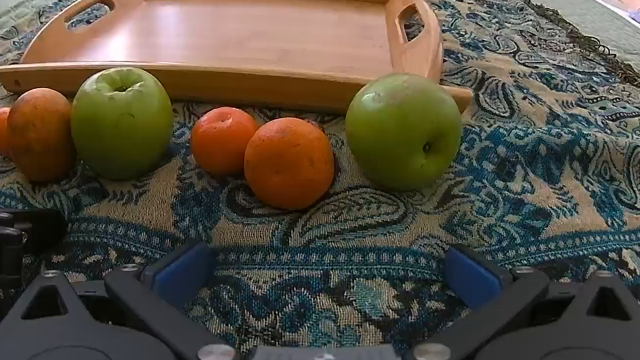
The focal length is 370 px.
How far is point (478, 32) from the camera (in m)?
0.369
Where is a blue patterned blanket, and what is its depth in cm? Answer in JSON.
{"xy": [576, 172], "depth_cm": 18.7}
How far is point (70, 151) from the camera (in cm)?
16.3
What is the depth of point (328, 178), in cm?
15.8
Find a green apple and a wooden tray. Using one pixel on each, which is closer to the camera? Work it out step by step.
Green apple: pixel (403, 119), depth ≈ 15.6 cm
Wooden tray: pixel (268, 42), depth ≈ 29.2 cm
Depths: 15.6 < 29.2
Closer: green apple
